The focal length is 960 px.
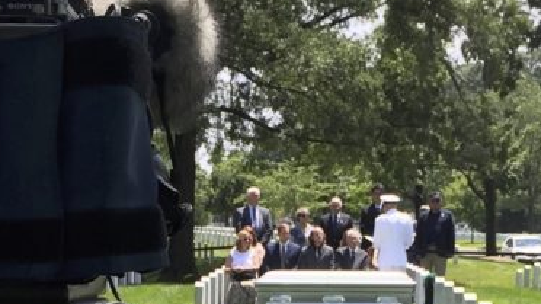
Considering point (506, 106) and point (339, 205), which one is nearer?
point (339, 205)

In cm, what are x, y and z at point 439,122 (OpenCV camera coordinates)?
(503, -86, 2860)

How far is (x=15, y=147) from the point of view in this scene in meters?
2.43

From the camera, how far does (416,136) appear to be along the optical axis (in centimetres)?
2800

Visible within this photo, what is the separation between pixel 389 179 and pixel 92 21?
2828 cm

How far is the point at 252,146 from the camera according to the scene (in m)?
28.2

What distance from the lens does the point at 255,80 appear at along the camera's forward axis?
2566 cm

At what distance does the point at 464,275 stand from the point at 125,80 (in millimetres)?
29426

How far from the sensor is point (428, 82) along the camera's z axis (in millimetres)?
28527

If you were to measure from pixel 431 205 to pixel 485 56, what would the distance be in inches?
519

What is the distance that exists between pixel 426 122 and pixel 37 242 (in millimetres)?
26554

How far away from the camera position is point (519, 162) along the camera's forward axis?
5022 centimetres

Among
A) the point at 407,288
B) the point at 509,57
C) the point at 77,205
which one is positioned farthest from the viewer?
the point at 509,57

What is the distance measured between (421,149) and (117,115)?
25911 mm

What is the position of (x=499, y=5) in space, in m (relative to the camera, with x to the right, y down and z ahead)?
(7.51, -4.80, 31.77)

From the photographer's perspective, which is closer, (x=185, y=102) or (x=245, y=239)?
(x=185, y=102)

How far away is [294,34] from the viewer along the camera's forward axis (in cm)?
2412

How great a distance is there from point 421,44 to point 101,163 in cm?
2573

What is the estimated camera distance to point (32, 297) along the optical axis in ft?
8.15

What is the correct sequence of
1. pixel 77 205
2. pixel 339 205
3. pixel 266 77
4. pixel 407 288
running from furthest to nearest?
pixel 266 77 > pixel 339 205 > pixel 407 288 > pixel 77 205

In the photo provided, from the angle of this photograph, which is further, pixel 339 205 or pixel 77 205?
pixel 339 205

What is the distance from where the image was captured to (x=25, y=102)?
2.44m

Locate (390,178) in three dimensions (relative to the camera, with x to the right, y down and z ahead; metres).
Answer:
(3.69, 0.81, 29.53)
